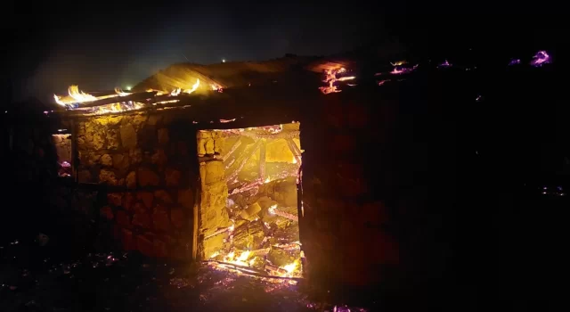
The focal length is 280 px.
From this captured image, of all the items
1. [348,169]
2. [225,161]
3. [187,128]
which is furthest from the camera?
[225,161]

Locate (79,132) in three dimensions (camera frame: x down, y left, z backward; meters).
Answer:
(-0.50, 4.36, -5.96)

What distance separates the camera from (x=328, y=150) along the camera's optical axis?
4027 mm

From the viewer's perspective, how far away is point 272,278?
14.8 feet

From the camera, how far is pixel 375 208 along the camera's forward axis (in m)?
3.79

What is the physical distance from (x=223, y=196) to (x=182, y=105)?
2022 mm

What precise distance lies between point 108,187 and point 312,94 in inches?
182

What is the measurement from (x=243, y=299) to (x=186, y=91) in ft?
11.0

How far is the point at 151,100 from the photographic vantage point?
487 cm

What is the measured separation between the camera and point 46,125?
643 cm

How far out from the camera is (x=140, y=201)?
17.9ft

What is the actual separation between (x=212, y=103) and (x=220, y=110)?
0.54 feet

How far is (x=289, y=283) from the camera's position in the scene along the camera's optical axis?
4.38m

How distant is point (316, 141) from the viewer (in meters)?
4.09

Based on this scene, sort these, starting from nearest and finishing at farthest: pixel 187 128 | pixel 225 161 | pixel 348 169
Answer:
pixel 348 169, pixel 187 128, pixel 225 161

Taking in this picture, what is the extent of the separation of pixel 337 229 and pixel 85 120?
5.55 metres

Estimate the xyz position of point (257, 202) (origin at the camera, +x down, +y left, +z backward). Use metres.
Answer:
(1.40, 0.81, -8.38)

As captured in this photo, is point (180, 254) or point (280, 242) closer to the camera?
point (180, 254)

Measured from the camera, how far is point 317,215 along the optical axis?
4.15m

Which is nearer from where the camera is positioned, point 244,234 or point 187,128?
point 187,128

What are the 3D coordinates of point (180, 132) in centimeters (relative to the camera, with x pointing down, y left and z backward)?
(-43, 190, -509)

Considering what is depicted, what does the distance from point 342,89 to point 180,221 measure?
3.65 meters

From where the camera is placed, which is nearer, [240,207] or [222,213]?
[222,213]
